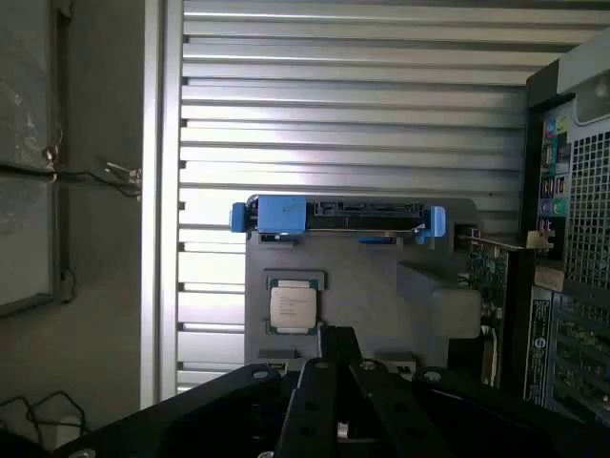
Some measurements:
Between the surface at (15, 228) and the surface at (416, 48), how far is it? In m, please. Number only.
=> 1.177
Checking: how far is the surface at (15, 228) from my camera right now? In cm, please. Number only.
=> 105.8
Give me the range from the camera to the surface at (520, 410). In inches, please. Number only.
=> 3.5
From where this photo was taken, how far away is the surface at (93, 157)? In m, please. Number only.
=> 1.170
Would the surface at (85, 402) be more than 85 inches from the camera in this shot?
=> no
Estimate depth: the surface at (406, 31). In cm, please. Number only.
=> 35.3
